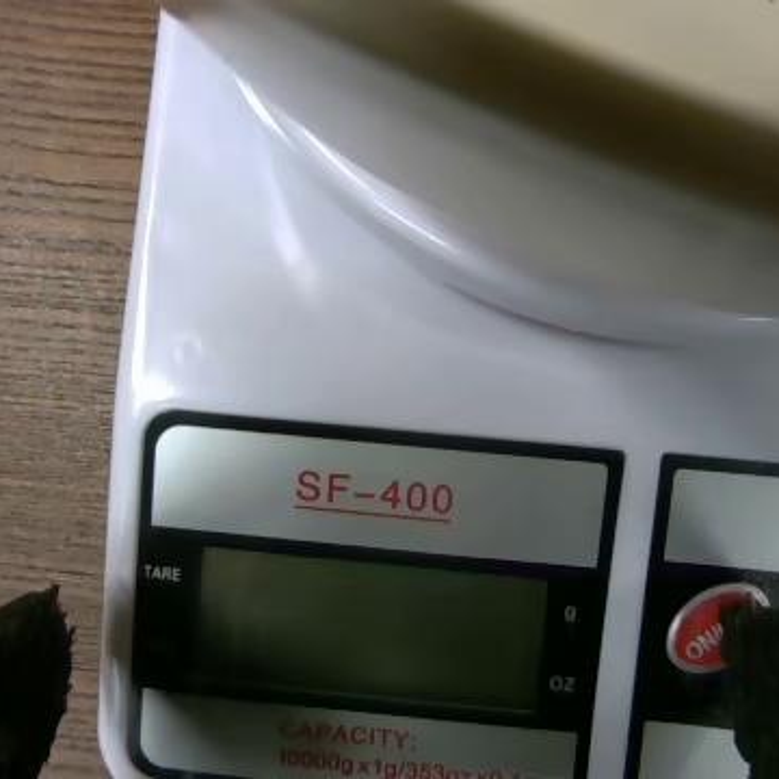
For the TCP to aim directly at the scale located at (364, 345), the required in-plane correction is 6 mm to the left and 34 mm up.
Taken left-right from the claw, the button is located 43 mm to the right.
The forward distance from the fingertips along the approach axis to the scale is 22 mm.
